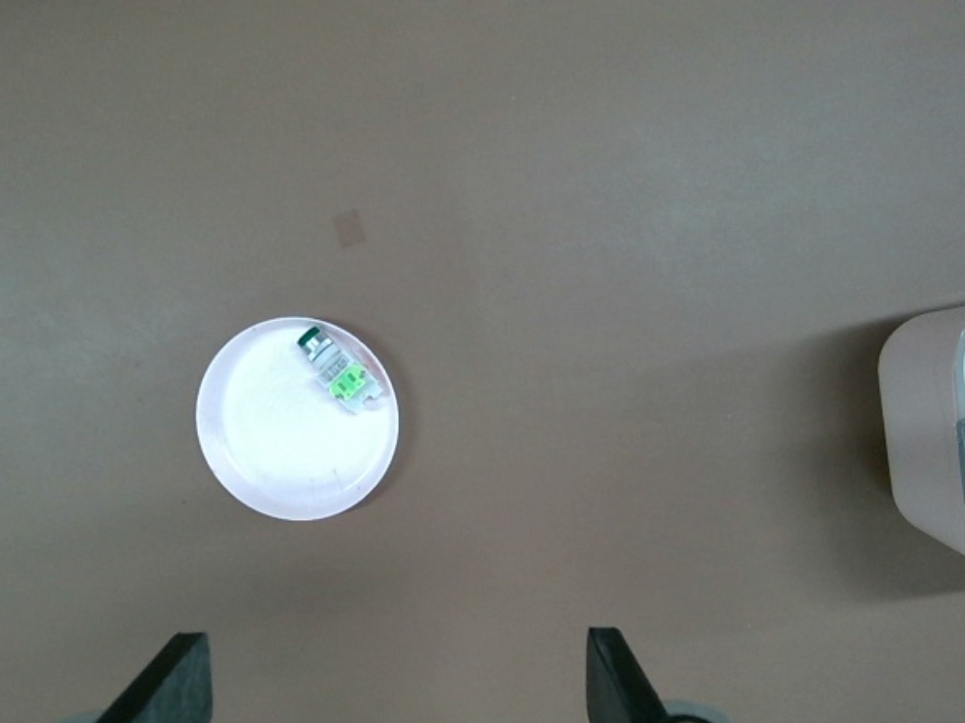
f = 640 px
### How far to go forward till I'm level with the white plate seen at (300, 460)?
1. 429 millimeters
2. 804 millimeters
1. 429 millimeters

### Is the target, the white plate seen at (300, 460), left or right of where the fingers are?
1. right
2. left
2. left

